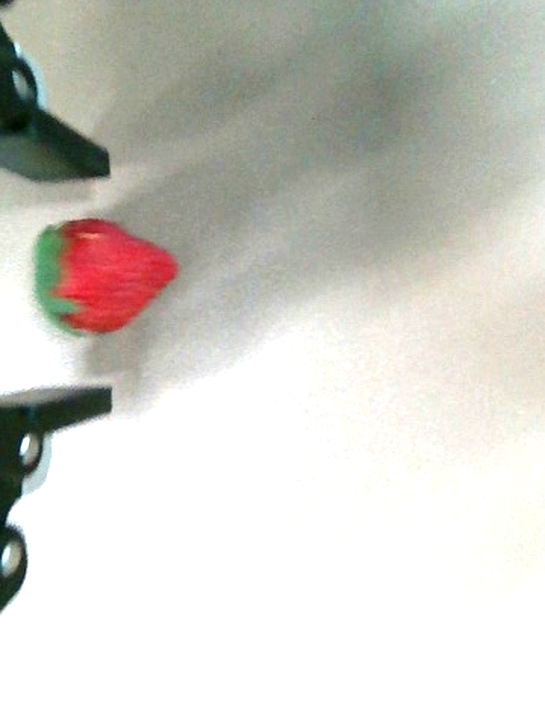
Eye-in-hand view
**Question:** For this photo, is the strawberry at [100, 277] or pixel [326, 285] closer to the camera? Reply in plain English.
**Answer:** The nearer to the camera, of the strawberry at [100, 277] and pixel [326, 285], is the strawberry at [100, 277].

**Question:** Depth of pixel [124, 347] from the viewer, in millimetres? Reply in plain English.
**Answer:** The distance from the camera to pixel [124, 347] is 169 millimetres.

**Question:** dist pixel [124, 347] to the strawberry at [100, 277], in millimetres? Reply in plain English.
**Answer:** The 3D distance between pixel [124, 347] and the strawberry at [100, 277] comes to 27 millimetres.

